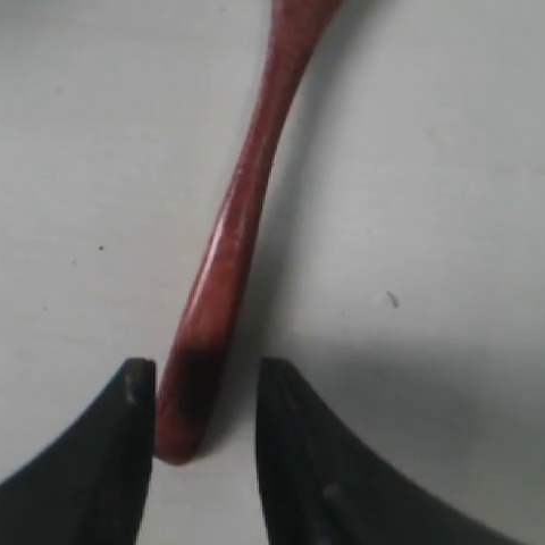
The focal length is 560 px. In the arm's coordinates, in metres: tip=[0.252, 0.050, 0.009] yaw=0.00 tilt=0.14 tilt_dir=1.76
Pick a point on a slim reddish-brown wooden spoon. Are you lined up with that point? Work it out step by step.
Slim reddish-brown wooden spoon: pixel (196, 360)
Where the gripper would land: (210, 361)
Offset right in the image ≈ -0.003 m
Offset up in the image ≈ 0.000 m
Image right, in the arm's axes = (cos(yaw), sin(yaw)) = (cos(0.00), sin(0.00)) = (1.000, 0.000)
Image up, in the arm's axes = (-sin(yaw), cos(yaw)) = (0.000, 1.000)
Move = offset right × image right + offset up × image up = -0.003 × (1.000, 0.000) + 0.000 × (0.000, 1.000) = (-0.003, 0.000) m
Target = tip + move = (0.252, 0.050) + (-0.003, 0.000) = (0.249, 0.050) m
Length of the move = √((-0.003)² + 0.000²) = 0.003 m
Lined up (within 0.02 m)? 0.003 < 0.02, so yes
